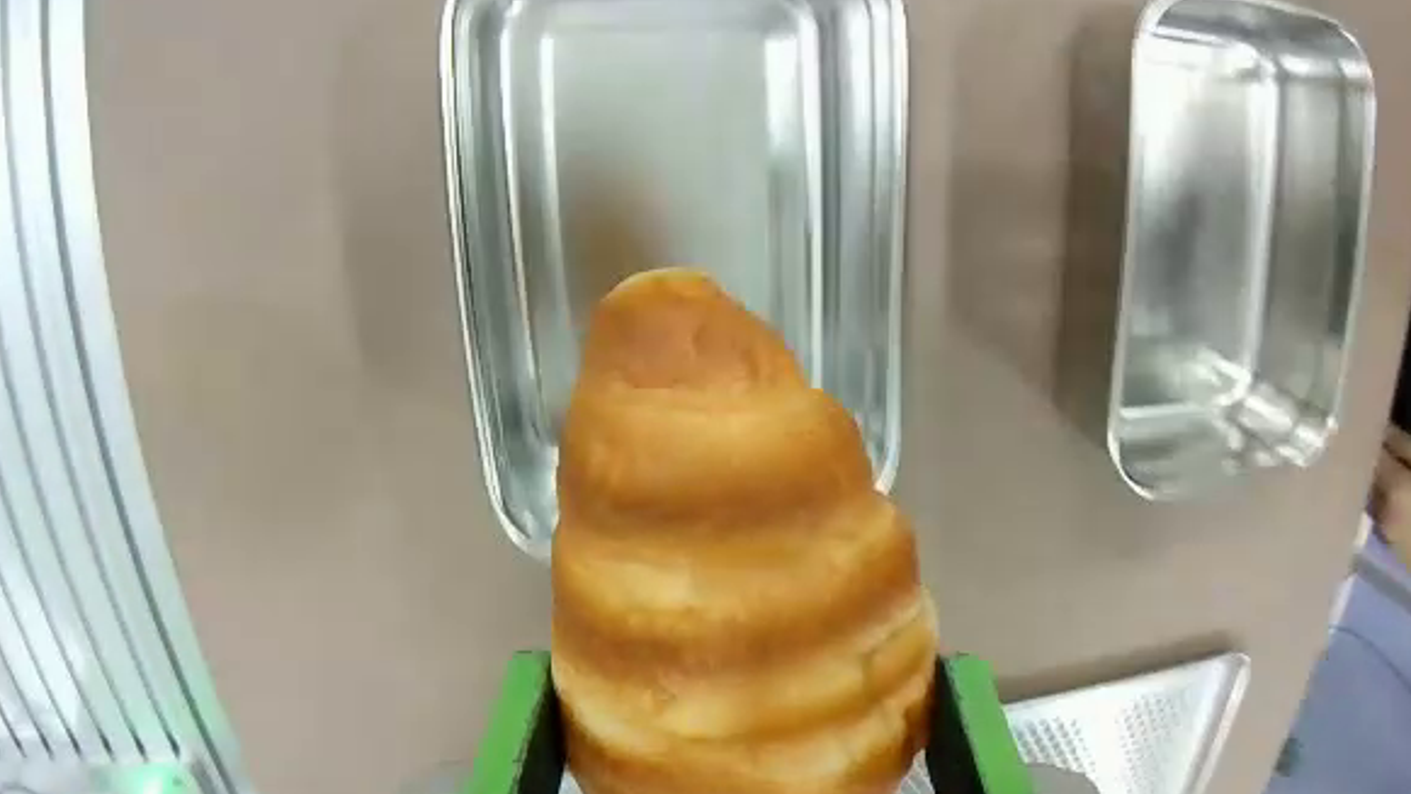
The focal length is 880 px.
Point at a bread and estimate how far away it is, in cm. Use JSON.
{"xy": [741, 615], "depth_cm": 11.2}
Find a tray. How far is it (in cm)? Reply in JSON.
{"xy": [678, 88], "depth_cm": 27.1}
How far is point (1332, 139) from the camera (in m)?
0.288
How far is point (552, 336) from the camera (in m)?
0.289
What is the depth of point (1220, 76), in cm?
30.8
